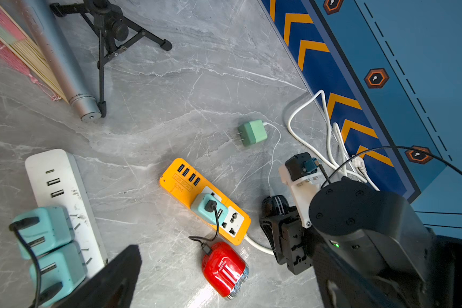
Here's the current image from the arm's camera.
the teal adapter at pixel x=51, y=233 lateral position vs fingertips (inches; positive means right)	-6.7
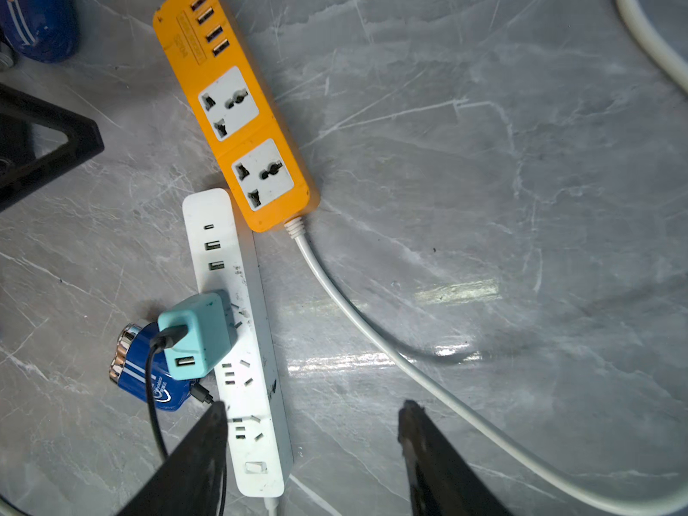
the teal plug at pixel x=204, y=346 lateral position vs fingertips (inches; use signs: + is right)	-2.6
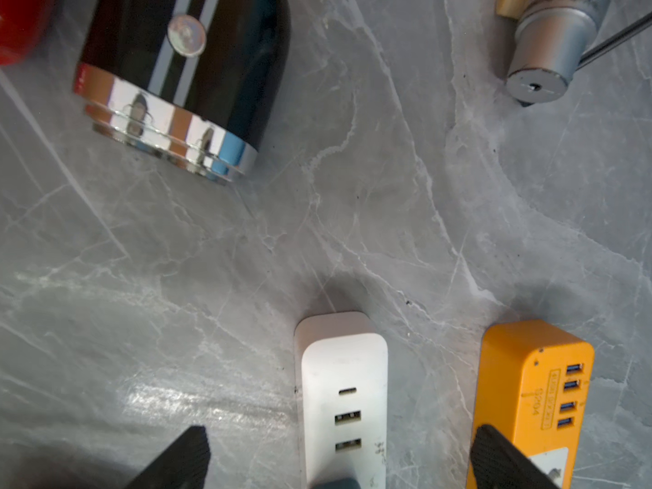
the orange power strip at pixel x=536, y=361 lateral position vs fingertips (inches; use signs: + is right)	+3.9
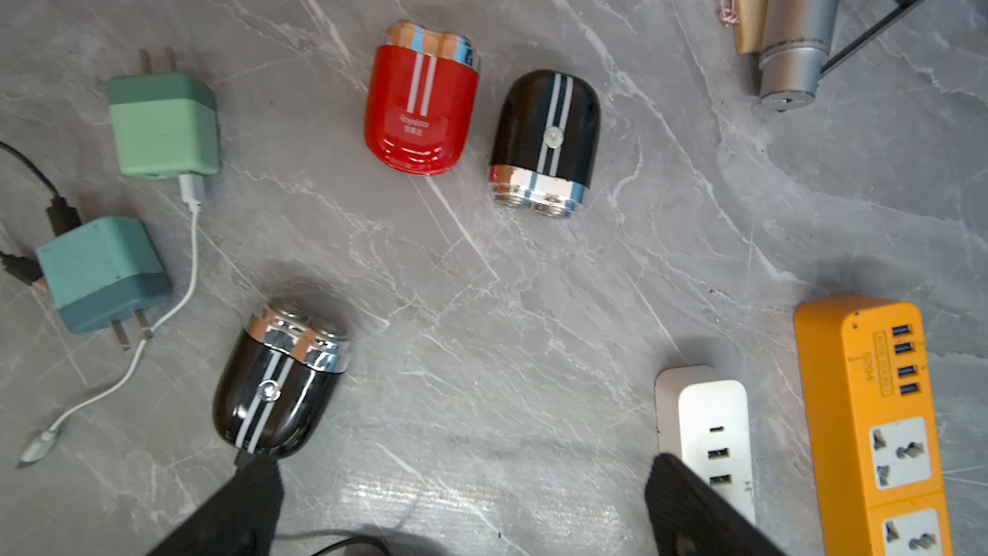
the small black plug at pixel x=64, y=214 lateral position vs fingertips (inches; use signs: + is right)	-8.3
